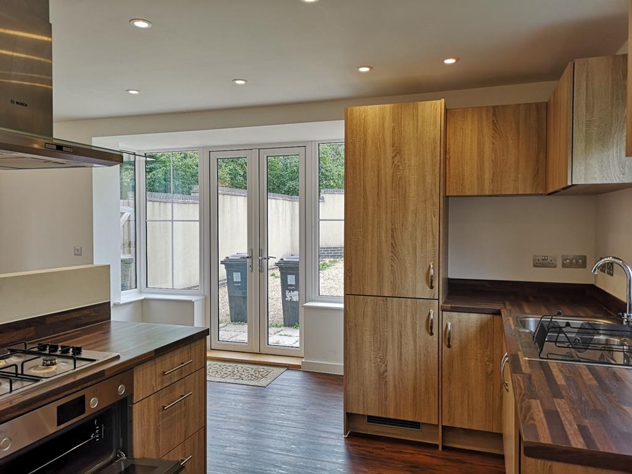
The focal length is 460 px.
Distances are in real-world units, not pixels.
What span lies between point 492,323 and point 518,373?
129 centimetres

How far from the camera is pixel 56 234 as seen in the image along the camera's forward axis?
4.59 metres

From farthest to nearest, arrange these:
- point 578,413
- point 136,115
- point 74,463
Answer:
point 136,115
point 74,463
point 578,413

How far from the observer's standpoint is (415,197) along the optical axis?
293 centimetres

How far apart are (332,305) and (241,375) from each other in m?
1.09

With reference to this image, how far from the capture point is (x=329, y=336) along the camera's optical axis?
175 inches

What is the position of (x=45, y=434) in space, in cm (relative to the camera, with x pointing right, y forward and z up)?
(-86, 144, -62)

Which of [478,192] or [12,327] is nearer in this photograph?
[12,327]

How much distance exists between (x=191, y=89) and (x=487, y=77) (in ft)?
7.12

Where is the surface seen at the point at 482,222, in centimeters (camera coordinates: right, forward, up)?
(127, 348, 11)

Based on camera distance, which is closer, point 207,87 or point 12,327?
point 12,327

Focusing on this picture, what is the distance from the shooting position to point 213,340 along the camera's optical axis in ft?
16.8

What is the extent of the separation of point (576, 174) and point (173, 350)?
6.83 ft

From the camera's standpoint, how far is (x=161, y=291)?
5293mm

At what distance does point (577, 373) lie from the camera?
1.56 m

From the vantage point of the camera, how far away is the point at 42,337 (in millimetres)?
2145

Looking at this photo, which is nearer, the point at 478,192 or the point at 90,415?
the point at 90,415

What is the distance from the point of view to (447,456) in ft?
9.37

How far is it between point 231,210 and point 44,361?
3402 millimetres

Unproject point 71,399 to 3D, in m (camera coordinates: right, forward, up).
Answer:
(-0.82, 1.53, -0.54)

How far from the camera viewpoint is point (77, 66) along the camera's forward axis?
2992 mm

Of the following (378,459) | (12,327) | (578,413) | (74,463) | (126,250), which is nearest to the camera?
(578,413)

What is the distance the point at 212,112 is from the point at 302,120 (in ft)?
2.84
